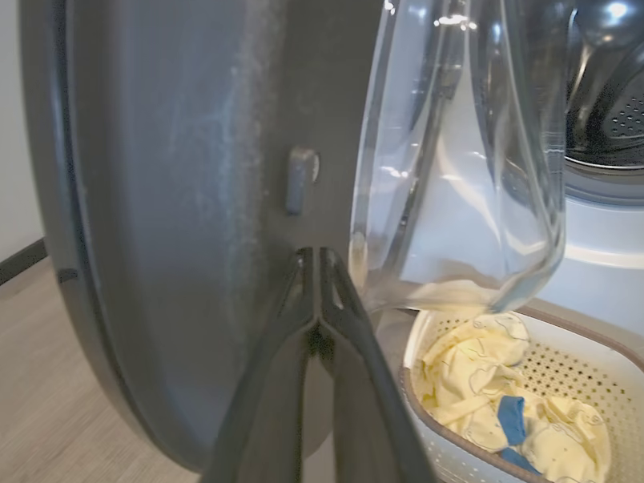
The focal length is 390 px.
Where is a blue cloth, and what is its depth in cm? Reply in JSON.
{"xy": [510, 406], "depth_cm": 50.9}
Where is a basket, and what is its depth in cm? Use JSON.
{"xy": [578, 366], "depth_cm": 52.9}
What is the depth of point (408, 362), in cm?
46.3
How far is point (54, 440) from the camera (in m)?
0.55
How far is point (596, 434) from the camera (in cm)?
48.7
